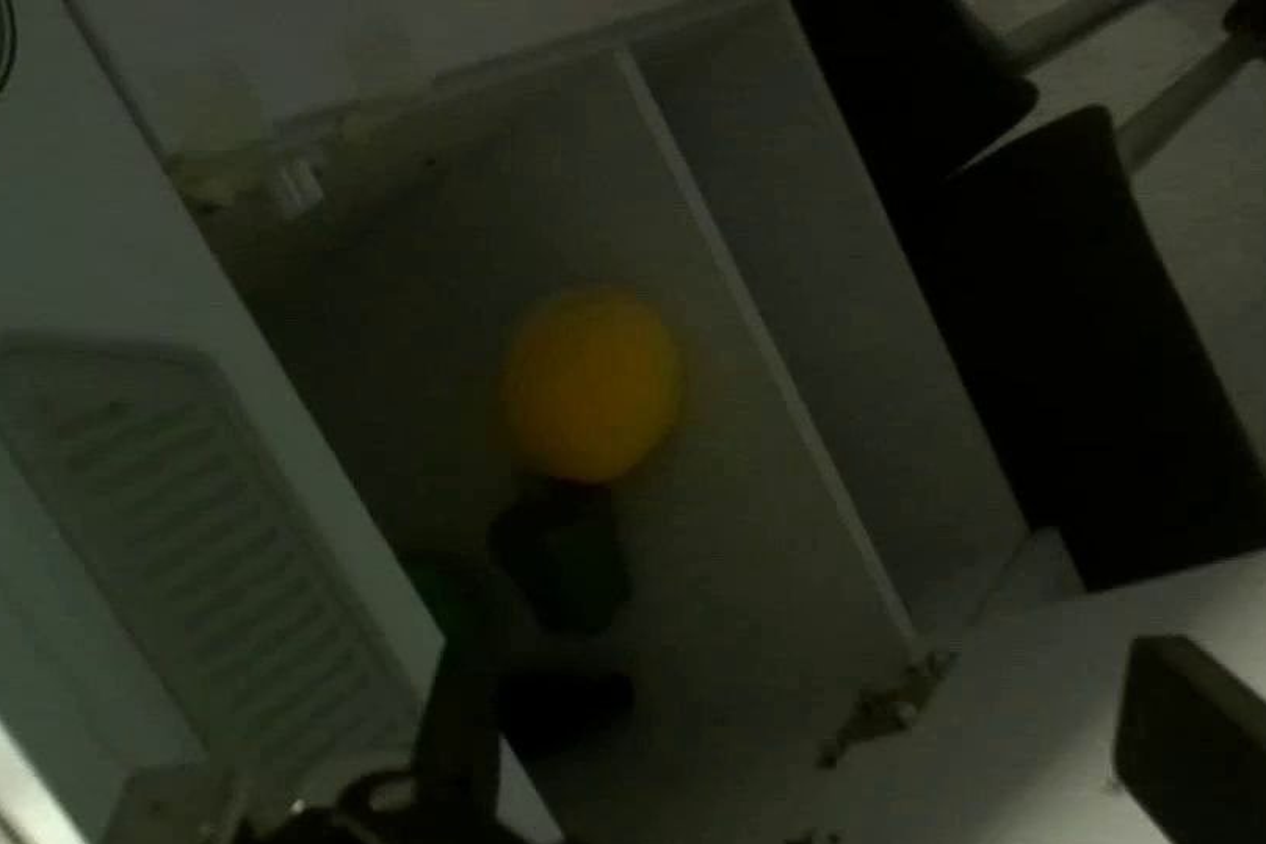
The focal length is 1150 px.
the yellow sponge width (real) (millimetres):
62
